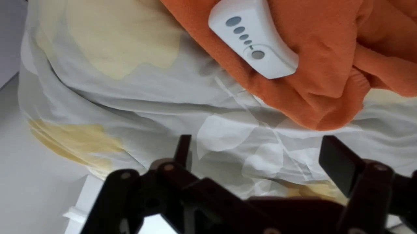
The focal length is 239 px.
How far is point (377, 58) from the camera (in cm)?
29.5
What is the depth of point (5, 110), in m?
0.660
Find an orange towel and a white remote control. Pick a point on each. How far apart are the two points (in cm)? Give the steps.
Orange towel: at (320, 65), depth ~ 30.6 cm
White remote control: at (260, 46), depth ~ 25.4 cm
Difference in the image plane ~ 8.7 cm
Depth difference = 30.6 - 25.4 = 5.2 cm
Total distance = sqrt(difference in the image plane**2 + depth difference**2) = sqrt(8.7**2 + 5.2**2) = 10.1 cm
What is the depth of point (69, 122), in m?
0.385
